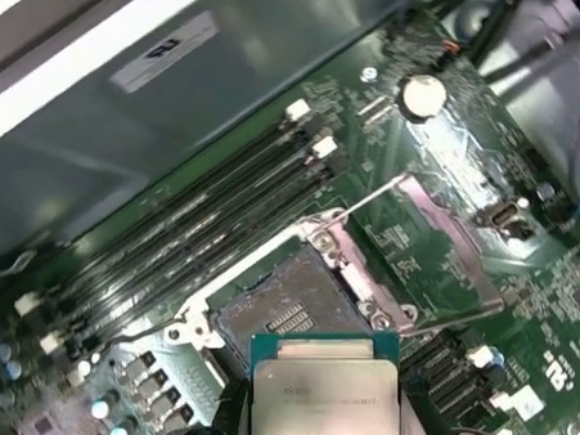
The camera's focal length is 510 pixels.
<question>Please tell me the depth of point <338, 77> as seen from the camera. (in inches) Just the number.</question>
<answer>9.7</answer>
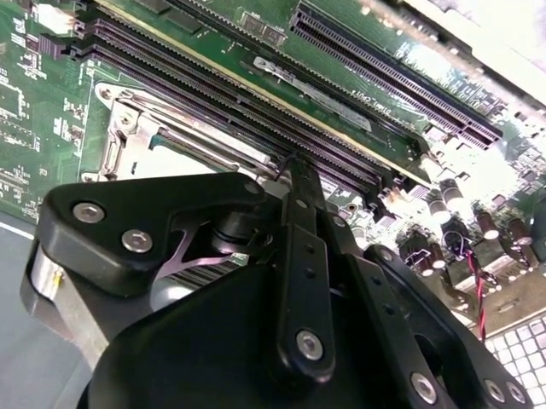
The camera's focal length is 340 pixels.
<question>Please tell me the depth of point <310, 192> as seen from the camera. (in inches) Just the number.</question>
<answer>5.4</answer>
